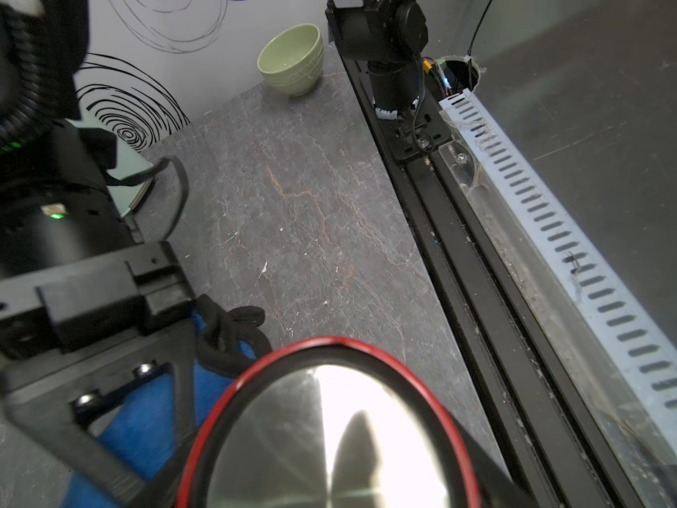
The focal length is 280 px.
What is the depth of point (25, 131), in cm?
12.0
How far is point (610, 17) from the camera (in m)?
0.34
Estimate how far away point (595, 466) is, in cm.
19.5
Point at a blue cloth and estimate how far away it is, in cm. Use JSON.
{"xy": [139, 436], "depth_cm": 12.3}
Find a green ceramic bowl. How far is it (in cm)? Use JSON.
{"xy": [288, 50], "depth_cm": 51.2}
